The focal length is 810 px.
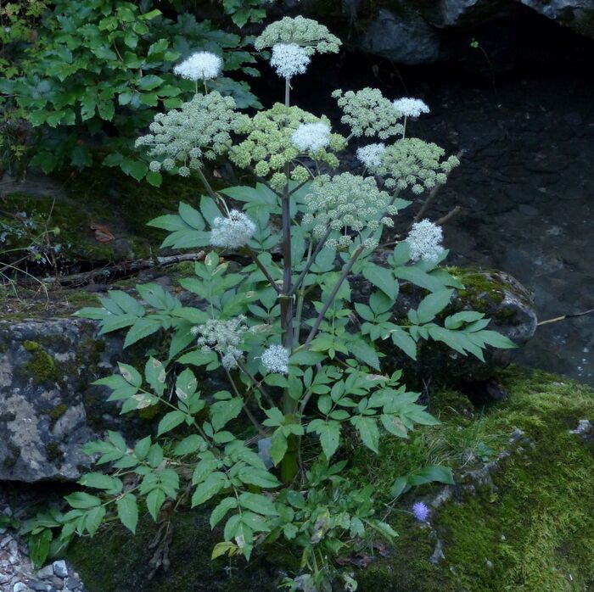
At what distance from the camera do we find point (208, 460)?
96.2 inches

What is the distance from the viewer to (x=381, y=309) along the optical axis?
2.89 meters

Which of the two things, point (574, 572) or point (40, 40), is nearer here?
point (574, 572)

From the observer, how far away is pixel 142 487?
2436mm

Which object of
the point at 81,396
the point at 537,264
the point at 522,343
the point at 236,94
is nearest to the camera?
the point at 81,396

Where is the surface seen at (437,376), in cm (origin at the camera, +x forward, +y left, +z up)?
(361, -63, -36)

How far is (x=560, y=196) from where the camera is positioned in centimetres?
589

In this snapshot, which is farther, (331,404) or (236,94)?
(236,94)

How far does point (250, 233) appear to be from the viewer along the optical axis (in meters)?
2.46

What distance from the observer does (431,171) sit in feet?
8.52

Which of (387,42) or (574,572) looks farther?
(387,42)

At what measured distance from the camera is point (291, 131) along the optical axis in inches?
94.7

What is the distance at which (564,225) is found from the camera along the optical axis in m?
5.64

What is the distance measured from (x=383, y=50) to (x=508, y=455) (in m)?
4.36

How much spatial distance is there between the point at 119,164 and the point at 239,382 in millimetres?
1501

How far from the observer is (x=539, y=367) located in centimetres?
459

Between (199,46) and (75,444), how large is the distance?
247 centimetres

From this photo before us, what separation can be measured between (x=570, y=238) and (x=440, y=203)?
0.94 meters

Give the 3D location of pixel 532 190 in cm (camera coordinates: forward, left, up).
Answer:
(595, -174, 78)

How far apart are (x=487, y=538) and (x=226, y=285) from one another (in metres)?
1.28

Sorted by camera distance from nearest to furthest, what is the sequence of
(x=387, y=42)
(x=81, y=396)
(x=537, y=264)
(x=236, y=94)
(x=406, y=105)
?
(x=406, y=105)
(x=81, y=396)
(x=236, y=94)
(x=537, y=264)
(x=387, y=42)

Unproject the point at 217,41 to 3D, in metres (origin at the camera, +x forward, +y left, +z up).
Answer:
(4.55, 0.45, 1.44)

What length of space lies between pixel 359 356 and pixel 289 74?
96cm
